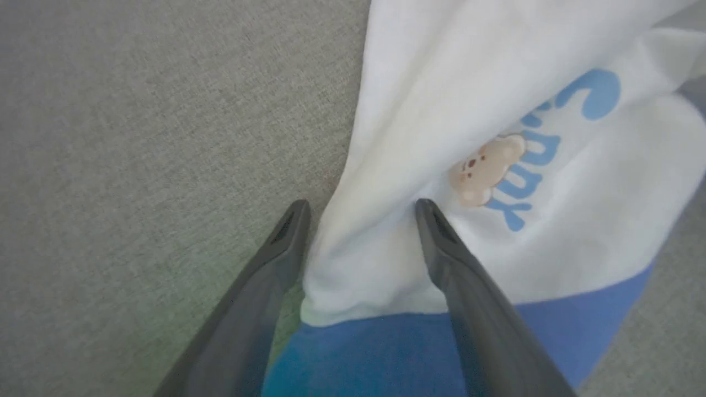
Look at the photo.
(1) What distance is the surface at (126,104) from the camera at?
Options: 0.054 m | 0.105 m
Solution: 0.105 m
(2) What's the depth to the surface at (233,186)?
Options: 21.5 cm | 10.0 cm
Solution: 10.0 cm
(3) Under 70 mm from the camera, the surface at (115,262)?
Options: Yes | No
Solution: No
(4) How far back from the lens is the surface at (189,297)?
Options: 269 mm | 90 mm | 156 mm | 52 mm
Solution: 90 mm
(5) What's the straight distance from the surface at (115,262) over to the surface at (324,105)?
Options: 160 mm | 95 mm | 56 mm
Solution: 95 mm
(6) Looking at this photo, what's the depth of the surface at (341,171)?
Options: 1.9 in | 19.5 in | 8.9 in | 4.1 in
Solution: 4.1 in
